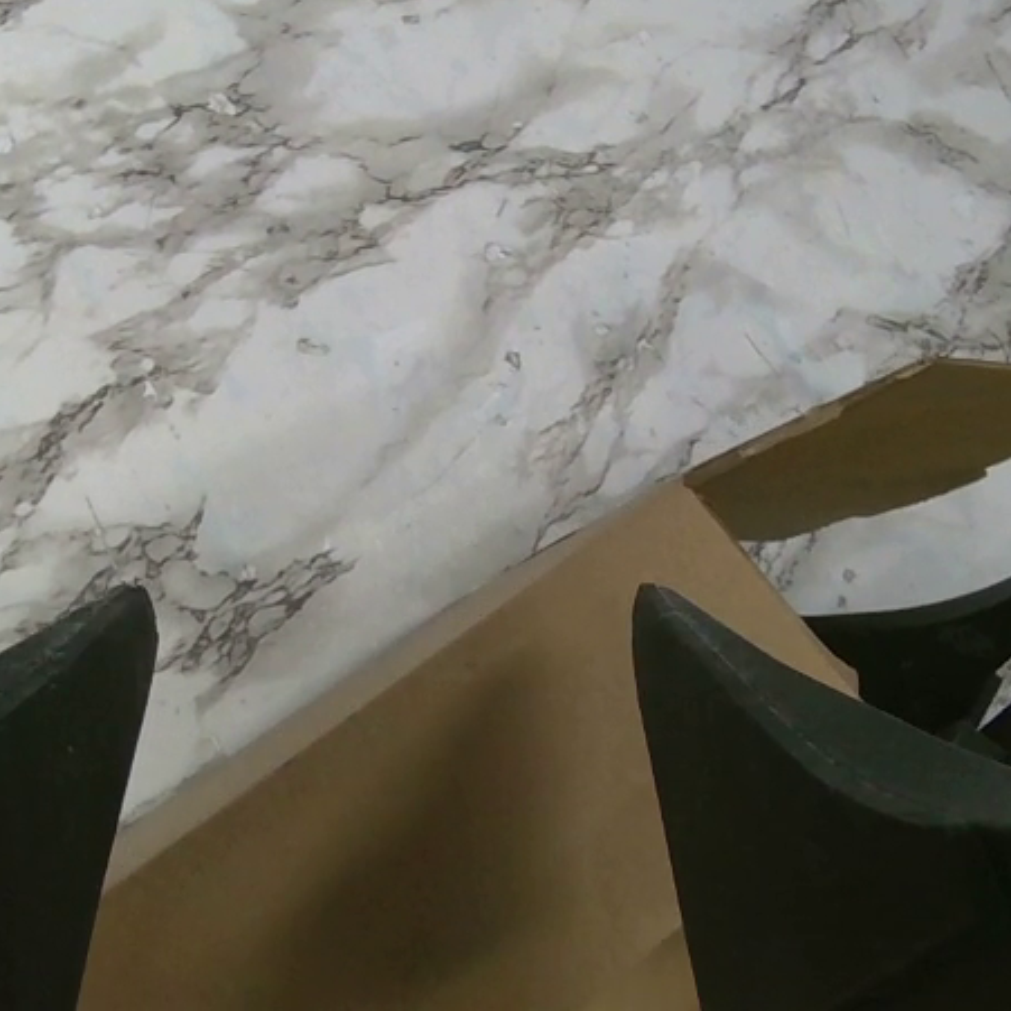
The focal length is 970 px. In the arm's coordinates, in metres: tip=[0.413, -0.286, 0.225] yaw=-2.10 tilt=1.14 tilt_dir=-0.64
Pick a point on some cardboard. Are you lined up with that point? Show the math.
Cardboard: pixel (411, 859)
Spot straight below the gripper: (277, 679)
Error right in the image: about 0.007 m
Error up in the image: about -0.039 m
Image right, in the arm's axes = (cos(yaw), sin(yaw)) = (cos(-2.10), sin(-2.10)) = (-0.505, -0.863)
Image up, in the arm's axes = (-sin(yaw), cos(yaw)) = (0.863, -0.505)
Move = error right * image right + error up * image up = 0.007 * (-0.505, -0.863) + (-0.039) * (0.863, -0.505) = (-0.037, 0.014) m
Target = tip + move = (0.413, -0.286) + (-0.037, 0.014) = (0.376, -0.272) m
Length of the move = sqrt((-0.037)^2 + 0.014^2) = 0.040 m
Lined up (within 0.02 m)? 0.040 >= 0.02, so no
